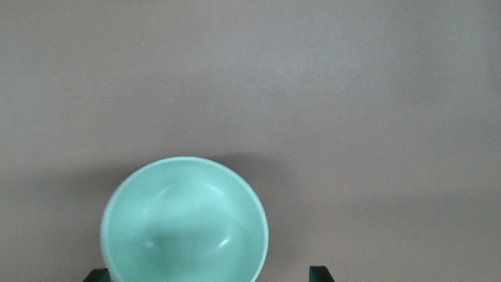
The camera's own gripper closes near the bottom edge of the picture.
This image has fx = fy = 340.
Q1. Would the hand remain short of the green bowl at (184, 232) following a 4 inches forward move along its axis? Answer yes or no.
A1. yes

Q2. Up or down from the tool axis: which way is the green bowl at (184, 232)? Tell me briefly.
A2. Go down.

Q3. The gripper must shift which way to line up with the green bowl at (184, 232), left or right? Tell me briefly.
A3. Left, judging by the image.

